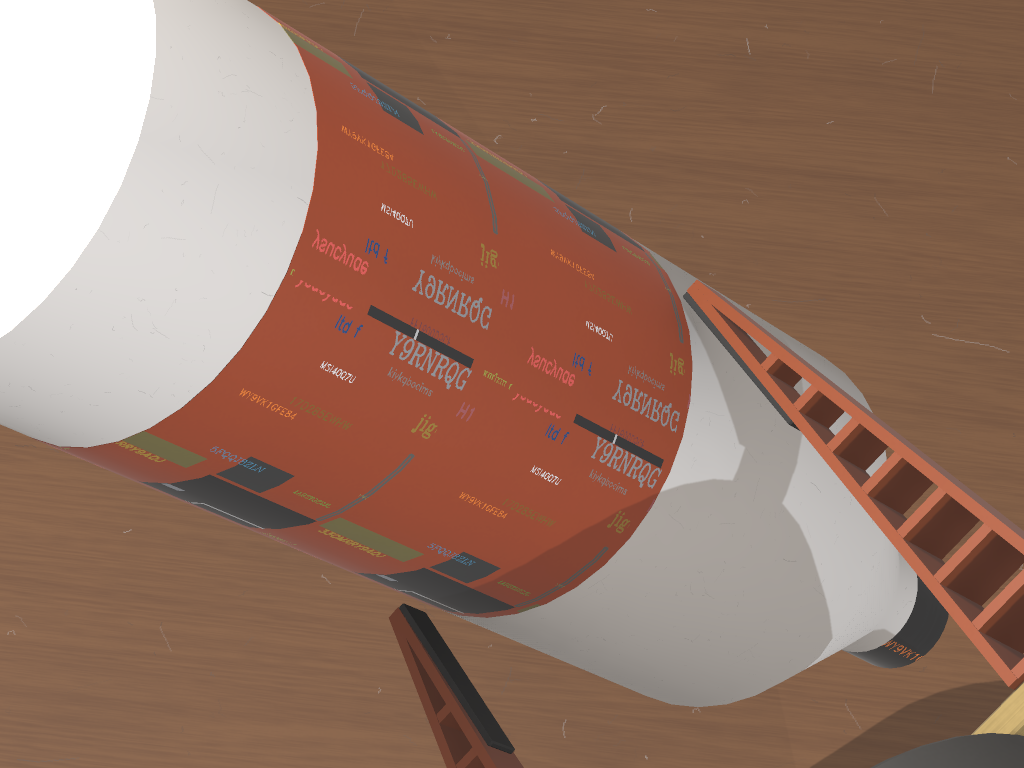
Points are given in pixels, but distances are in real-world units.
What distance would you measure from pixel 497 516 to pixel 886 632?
17.3 cm

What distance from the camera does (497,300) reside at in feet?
1.74

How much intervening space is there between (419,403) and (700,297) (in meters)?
0.08

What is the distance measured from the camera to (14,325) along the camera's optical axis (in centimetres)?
46.5

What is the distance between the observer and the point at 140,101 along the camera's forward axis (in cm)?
46.4

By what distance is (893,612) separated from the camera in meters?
0.69

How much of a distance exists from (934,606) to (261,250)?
273 mm

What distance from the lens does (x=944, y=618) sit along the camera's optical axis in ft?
2.31

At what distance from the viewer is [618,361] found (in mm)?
557

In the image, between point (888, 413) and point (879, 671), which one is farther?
point (888, 413)

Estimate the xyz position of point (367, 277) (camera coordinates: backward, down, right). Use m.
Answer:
(-0.503, -0.019, -0.025)

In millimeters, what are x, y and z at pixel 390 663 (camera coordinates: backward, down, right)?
(-822, 80, -35)

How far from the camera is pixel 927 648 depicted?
2.314 ft

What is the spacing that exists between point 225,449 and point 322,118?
0.201ft

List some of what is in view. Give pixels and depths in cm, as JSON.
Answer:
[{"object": "bottle", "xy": [409, 359], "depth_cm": 51.5}]

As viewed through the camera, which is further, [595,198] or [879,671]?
[595,198]

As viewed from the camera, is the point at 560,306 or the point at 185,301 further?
the point at 560,306

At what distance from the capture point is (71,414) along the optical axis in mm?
491
